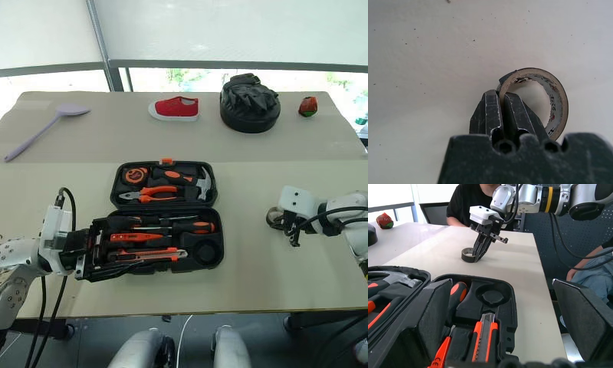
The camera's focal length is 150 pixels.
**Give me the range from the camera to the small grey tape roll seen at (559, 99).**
4.3 inches.

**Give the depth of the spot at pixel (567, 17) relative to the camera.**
5.1 inches.

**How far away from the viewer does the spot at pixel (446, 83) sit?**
4.2 inches.

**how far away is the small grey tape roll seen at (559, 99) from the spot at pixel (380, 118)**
4.9 inches.

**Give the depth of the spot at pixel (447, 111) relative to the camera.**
4.2 inches.

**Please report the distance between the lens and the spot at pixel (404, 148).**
3.9 inches.

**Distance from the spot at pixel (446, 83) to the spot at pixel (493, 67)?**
1.4 inches.

